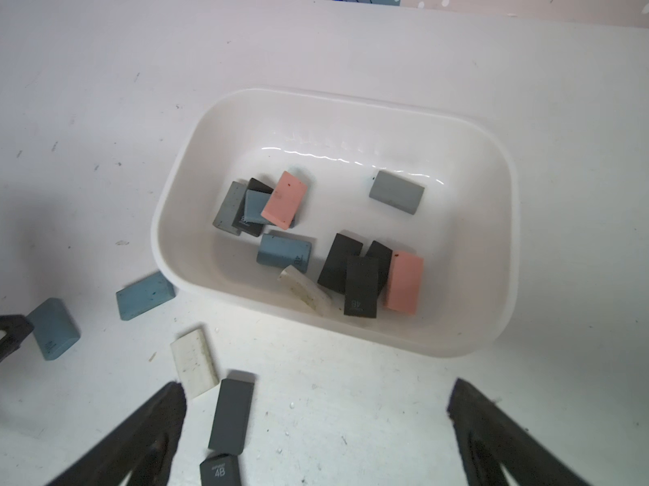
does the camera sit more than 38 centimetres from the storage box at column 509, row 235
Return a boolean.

false

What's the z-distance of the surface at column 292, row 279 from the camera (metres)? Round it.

Estimated at 0.21 metres.

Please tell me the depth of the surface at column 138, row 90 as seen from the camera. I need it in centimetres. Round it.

It's 31 centimetres away.

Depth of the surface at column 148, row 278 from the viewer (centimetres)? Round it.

24 centimetres.

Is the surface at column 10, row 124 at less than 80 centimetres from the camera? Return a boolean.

true

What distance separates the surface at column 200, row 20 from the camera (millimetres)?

The surface at column 200, row 20 sits about 345 millimetres away.

